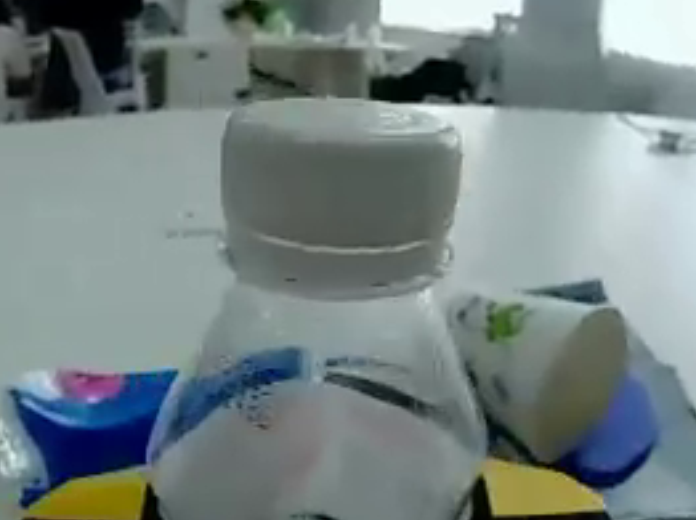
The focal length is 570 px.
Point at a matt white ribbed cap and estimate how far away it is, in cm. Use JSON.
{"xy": [338, 184], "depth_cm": 6.6}
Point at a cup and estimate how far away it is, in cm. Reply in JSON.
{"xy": [545, 356], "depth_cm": 21.1}
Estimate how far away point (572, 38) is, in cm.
150.7
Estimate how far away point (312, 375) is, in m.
0.073
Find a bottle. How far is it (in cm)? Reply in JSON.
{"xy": [314, 455], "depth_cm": 7.2}
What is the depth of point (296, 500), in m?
0.072
